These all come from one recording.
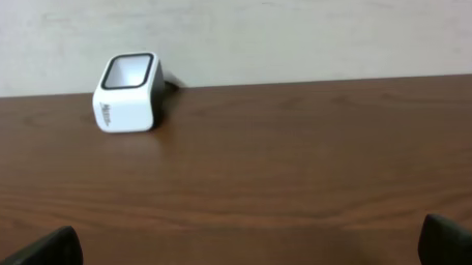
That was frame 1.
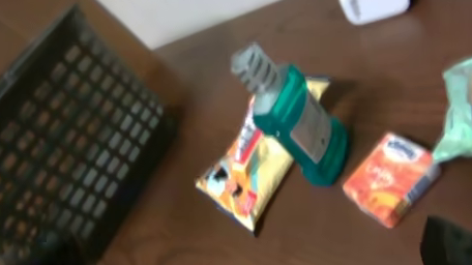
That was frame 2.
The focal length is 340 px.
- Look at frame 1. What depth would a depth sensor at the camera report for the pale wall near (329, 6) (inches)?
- 20.4 inches
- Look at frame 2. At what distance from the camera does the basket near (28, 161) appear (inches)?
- 18.8 inches
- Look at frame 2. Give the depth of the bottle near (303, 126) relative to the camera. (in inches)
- 12.6 inches
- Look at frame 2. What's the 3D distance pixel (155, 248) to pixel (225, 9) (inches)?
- 22.4 inches
